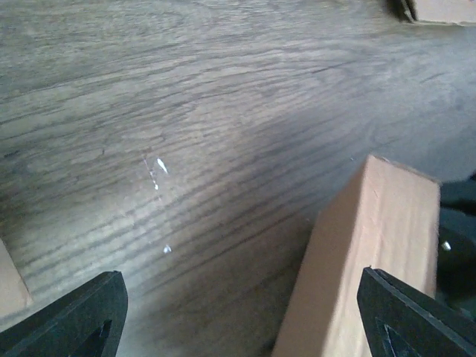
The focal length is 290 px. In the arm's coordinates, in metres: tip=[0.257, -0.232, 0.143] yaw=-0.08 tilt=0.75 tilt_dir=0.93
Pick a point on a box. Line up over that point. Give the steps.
Box: at (379, 223)
Going straight down, the gripper lands at: (162, 258)
Gap right in the picture ~ 0.105 m
Gap up in the picture ~ 0.022 m
Picture right, in the arm's axes = (cos(yaw), sin(yaw)) = (cos(-0.08), sin(-0.08)) = (0.997, -0.080)
Picture up, in the arm's axes = (-sin(yaw), cos(yaw)) = (0.080, 0.997)
Move = gap right * picture right + gap up * picture up = 0.105 * (0.997, -0.080) + 0.022 * (0.080, 0.997) = (0.106, 0.014) m
Target = tip + move = (0.257, -0.232) + (0.106, 0.014) = (0.363, -0.218) m
Distance to move = sqrt(0.106**2 + 0.014**2) = 0.107 m
Lined up before moving (within 0.02 m)? 0.107 >= 0.02, so no
